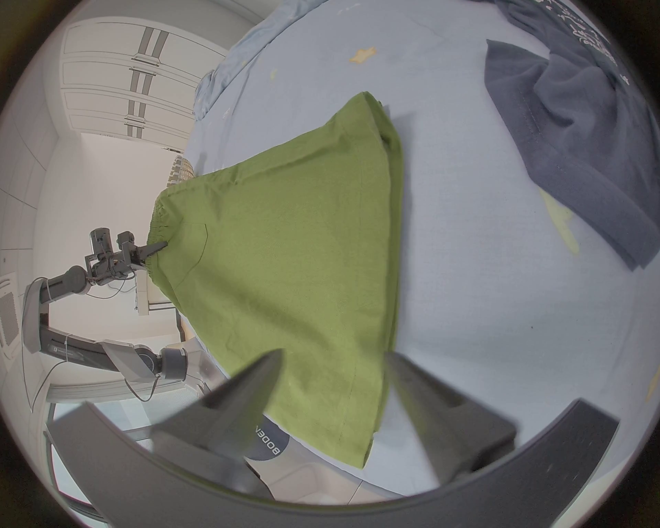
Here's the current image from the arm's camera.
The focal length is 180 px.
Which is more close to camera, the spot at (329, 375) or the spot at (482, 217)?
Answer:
spot at (482, 217)
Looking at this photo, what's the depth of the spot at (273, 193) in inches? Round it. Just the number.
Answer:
7
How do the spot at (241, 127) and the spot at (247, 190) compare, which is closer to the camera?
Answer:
spot at (247, 190)
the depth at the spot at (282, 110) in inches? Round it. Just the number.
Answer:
8
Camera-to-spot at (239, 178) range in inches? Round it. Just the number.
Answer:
9
